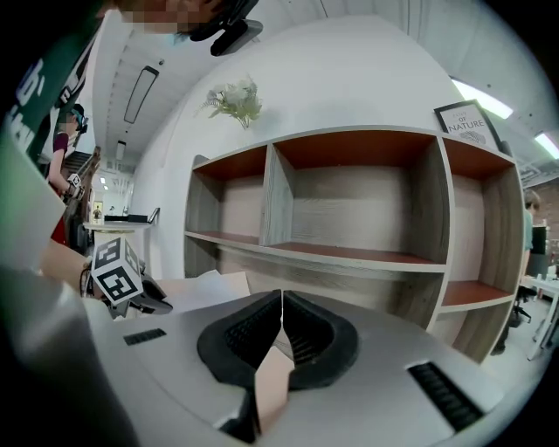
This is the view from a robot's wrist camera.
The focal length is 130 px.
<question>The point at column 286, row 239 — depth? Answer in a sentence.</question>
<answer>The point at column 286, row 239 sits 36.5 centimeters from the camera.</answer>
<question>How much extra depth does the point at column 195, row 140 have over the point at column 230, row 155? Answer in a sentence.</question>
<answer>The extra depth of the point at column 195, row 140 over the point at column 230, row 155 is 38.9 centimeters.</answer>
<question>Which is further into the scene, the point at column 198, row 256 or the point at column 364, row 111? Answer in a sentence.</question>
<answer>Comparing the point at column 198, row 256 with the point at column 364, row 111, the object at greater depth is the point at column 198, row 256.</answer>
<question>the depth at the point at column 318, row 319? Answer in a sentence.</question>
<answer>The point at column 318, row 319 has a depth from the camera of 6.4 centimeters.</answer>
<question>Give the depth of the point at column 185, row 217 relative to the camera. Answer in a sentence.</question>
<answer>The distance from the camera to the point at column 185, row 217 is 42.5 centimeters.</answer>
